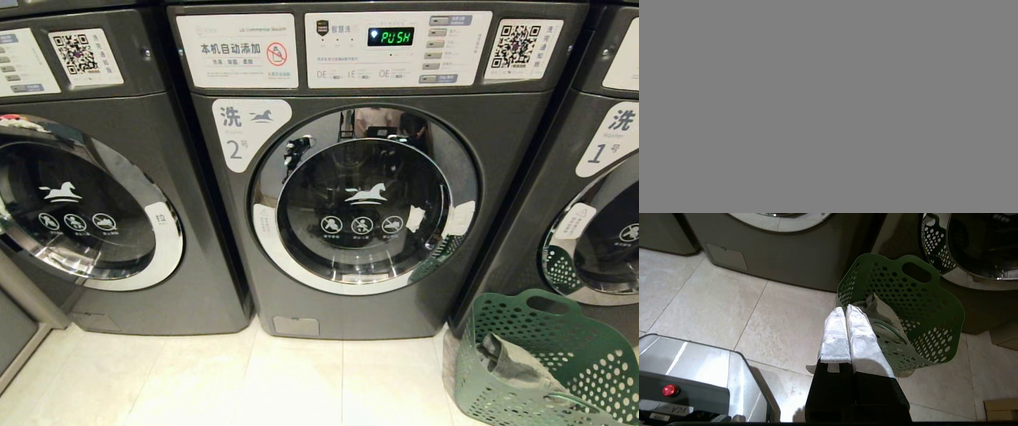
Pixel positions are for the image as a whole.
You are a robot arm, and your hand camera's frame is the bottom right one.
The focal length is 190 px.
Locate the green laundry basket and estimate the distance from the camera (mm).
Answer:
(937, 331), 697 mm

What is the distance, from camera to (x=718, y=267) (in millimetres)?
929

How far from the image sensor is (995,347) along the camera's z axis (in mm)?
949

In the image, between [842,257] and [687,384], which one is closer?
[687,384]

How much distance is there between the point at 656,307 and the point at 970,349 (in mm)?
1435

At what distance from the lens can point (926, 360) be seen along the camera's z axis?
51.6 cm

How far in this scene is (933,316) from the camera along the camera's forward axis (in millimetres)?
716

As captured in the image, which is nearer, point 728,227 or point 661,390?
point 661,390

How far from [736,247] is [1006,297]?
1.077 metres

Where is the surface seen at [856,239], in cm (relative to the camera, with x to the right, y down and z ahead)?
(9.4, -28.5, 67.4)

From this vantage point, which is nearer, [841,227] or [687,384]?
[687,384]

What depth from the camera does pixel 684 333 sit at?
30.07 inches

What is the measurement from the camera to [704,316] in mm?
807

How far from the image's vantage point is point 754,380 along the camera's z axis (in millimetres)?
493

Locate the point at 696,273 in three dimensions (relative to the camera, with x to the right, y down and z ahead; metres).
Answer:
(-0.631, -0.221, 0.897)

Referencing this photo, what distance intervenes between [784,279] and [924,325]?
645 mm

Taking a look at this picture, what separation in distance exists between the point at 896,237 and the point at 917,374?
1.878 feet

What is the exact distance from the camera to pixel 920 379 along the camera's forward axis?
818mm
